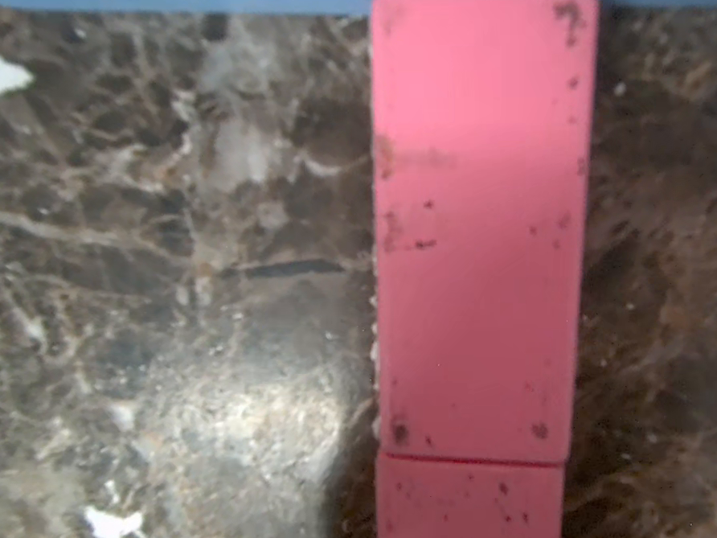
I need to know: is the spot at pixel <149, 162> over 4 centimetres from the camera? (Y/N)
Y
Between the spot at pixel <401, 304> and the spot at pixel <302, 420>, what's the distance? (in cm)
~3.6 centimetres
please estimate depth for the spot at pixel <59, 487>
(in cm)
~11.8 centimetres
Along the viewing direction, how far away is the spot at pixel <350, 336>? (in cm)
~9.6 centimetres
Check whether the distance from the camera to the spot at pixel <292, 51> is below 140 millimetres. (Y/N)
Y
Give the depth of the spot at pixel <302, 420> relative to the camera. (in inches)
~4.0 inches
